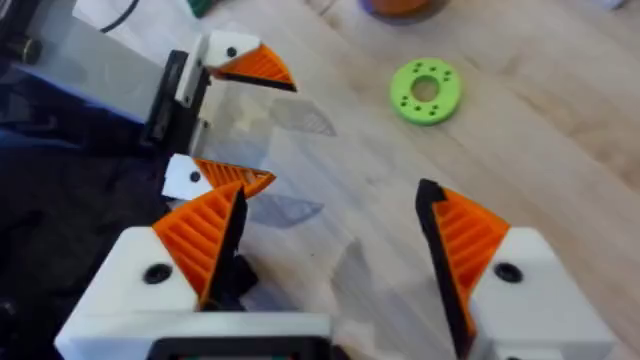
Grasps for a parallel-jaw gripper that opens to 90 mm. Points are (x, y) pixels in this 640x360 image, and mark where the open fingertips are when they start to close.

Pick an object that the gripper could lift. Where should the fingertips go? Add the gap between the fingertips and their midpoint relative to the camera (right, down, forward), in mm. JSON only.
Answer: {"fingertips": [[388, 105], [458, 110]], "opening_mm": 90, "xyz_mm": [129, -87, 482]}

